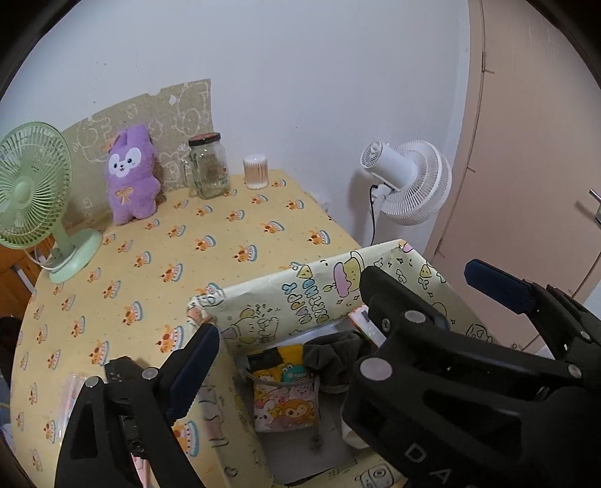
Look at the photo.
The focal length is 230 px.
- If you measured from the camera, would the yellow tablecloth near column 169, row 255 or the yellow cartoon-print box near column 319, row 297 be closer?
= yellow cartoon-print box
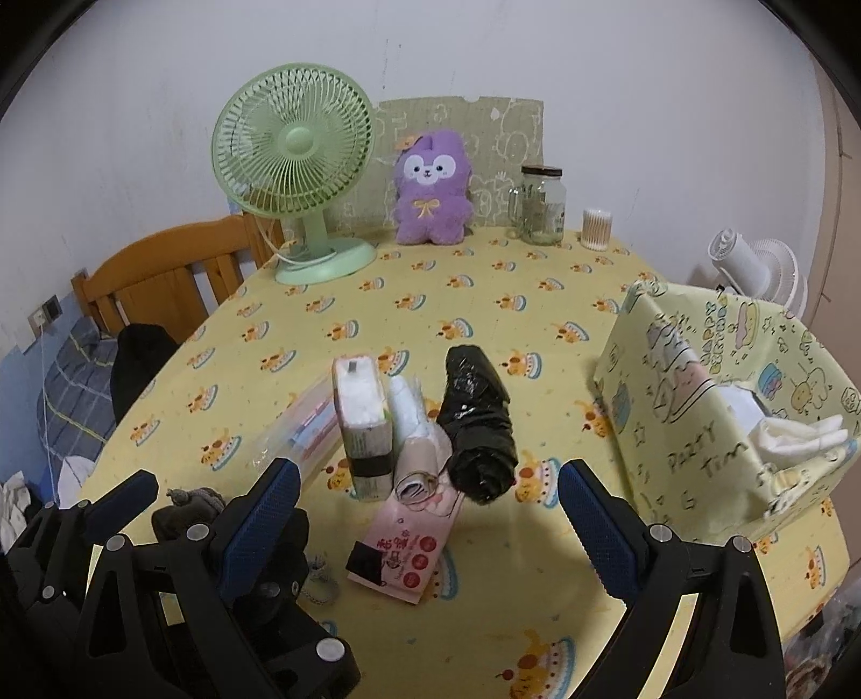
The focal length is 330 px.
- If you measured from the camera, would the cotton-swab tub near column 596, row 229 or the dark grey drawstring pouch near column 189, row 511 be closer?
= dark grey drawstring pouch
